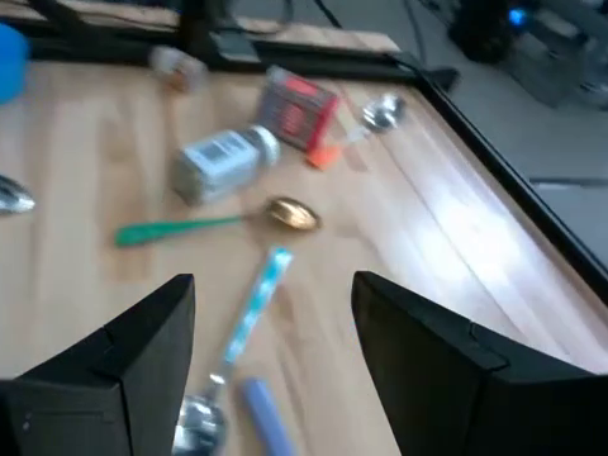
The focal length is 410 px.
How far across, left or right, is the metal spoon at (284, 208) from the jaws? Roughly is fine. Right: 0.03 meters.
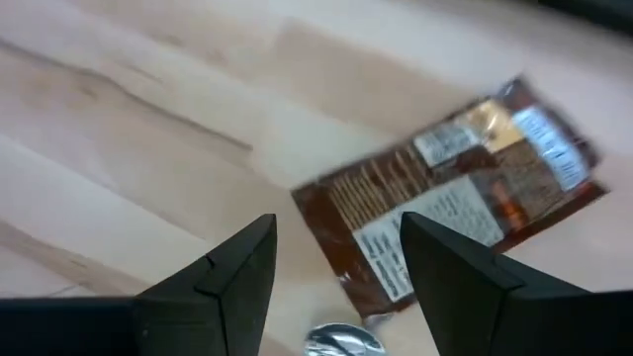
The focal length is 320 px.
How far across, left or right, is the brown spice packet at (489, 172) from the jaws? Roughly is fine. Right: 0.07 meters.
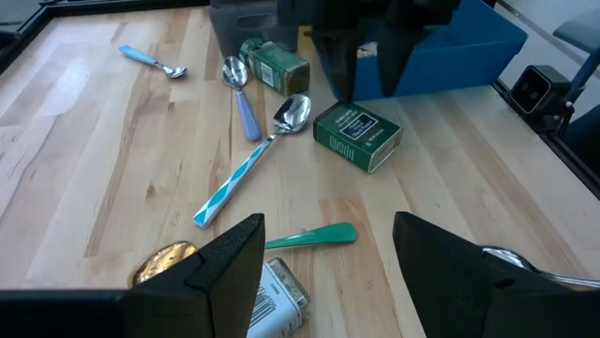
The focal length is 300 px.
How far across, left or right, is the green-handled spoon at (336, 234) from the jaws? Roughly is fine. Right: 0.02 meters.
